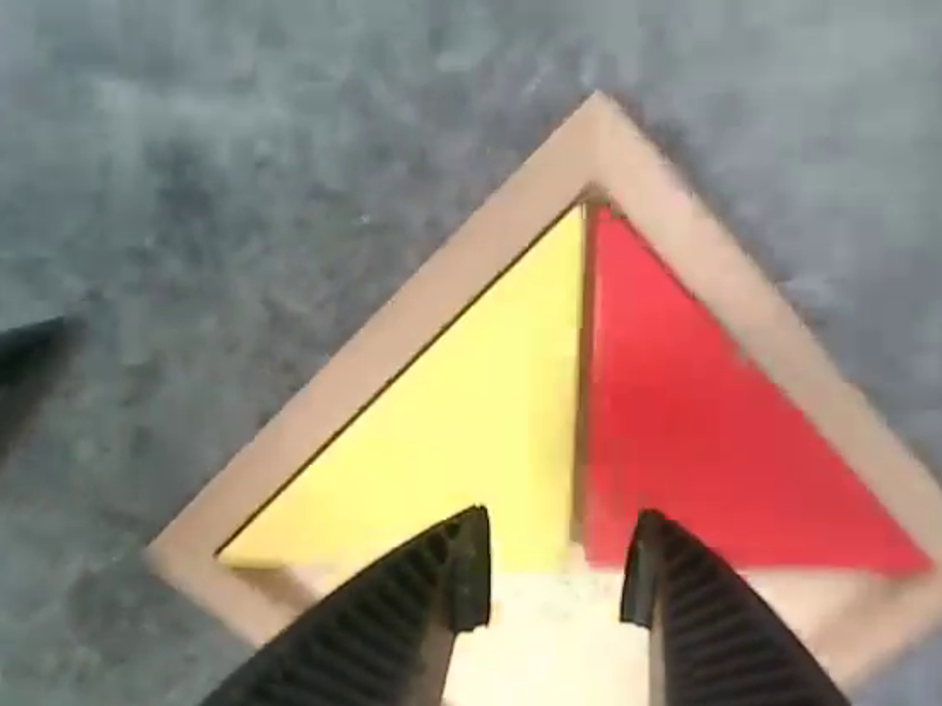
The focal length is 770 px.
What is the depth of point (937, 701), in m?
0.168
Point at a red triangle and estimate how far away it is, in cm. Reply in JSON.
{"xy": [693, 436], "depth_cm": 14.0}
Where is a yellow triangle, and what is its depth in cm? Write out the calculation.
Pixel: (472, 428)
Opposite edges: (397, 379), (565, 552)
Apparent size = √((565 - 397)² + (552 - 379)²) = 241 px
Actual size ≈ 4.6 cm
Distance from the camera = focal length · actual size / apparent size = 770 · 4.6 / 241 = 14.7 cm
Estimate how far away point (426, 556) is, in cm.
11.3
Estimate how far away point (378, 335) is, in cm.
13.9
